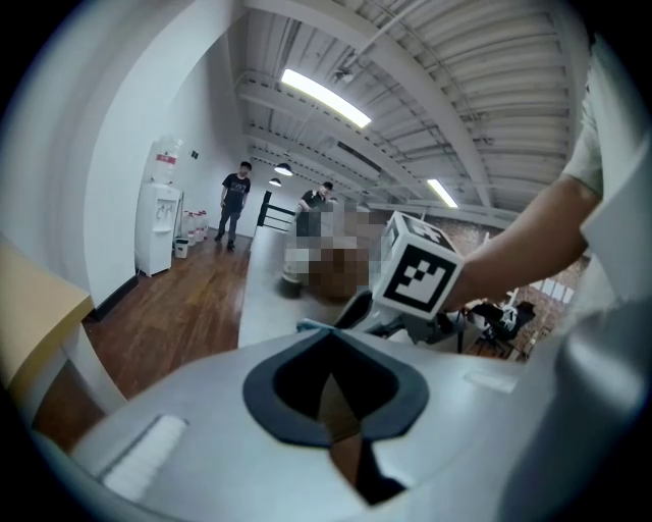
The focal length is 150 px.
Query: Where along the depth axis is the spot at (304, 187), counting from the camera? No need to be exact.
Result: Around 15 feet.
Query: Where along the depth axis is the spot at (187, 292), counting from the camera? No need to be exact.
Result: Around 4 feet.
Query: Where along the depth axis is the spot at (335, 133), counting from the camera? No need to be exact.
Result: Around 8 feet.
Query: Where along the depth axis is the spot at (398, 173), counting from the camera? No need to be exact.
Result: Around 11 feet.
Query: Where along the depth axis is the spot at (220, 257), counting from the camera? No need to be exact.
Result: Around 7 feet.
